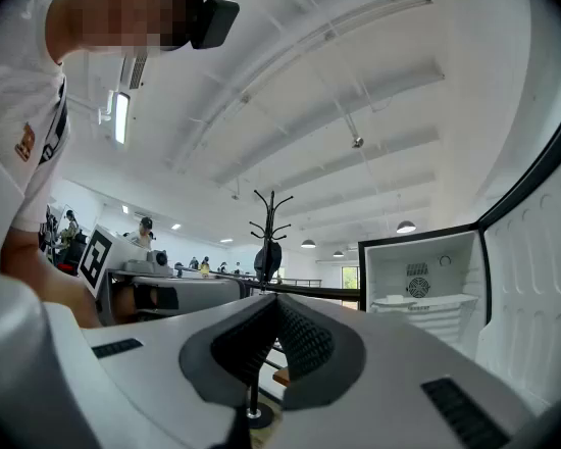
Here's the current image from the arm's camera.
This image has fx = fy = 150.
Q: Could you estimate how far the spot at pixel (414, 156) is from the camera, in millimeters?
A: about 3214 mm
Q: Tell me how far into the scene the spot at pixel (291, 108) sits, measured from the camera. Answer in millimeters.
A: about 2660 mm
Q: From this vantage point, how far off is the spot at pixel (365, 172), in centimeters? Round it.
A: about 405 cm
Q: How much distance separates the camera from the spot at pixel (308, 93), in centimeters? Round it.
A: about 231 cm
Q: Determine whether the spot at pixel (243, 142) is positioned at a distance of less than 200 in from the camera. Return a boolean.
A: true
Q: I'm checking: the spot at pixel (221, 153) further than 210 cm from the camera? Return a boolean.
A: true
